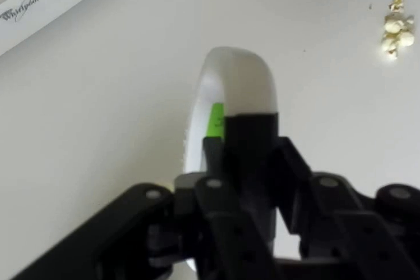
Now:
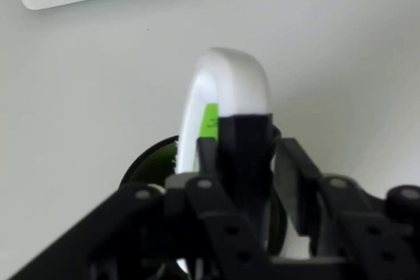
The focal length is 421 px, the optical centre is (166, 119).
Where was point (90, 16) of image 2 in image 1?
out of view
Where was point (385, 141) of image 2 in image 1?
hidden
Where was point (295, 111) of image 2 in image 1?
[137, 172]
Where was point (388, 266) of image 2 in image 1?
on the gripper
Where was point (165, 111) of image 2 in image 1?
[14, 217]
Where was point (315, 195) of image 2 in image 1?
on the gripper
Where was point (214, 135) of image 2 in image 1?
moved
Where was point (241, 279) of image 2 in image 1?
on the gripper
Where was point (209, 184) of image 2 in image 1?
on the gripper
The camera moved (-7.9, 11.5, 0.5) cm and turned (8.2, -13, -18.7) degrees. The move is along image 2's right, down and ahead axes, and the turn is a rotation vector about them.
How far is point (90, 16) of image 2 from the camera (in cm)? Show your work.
Same point in image 1: out of view, so can't triangulate
Depth ≈ 44.4 cm
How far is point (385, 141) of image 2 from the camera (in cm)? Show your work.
Same point in image 1: hidden, so can't triangulate
Depth ≈ 35.9 cm
